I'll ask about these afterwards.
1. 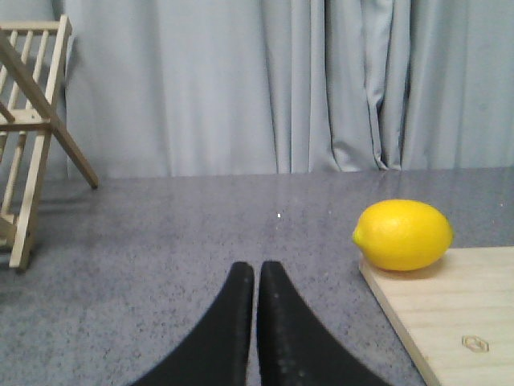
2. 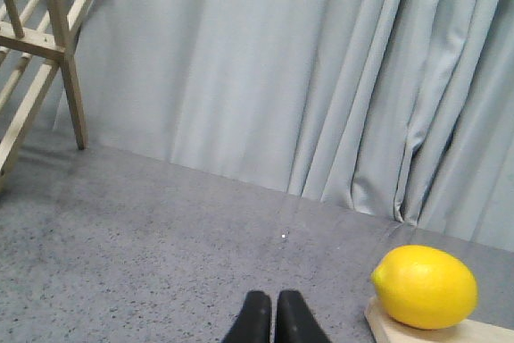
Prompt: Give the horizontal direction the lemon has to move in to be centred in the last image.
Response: left

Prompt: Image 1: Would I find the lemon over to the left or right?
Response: right

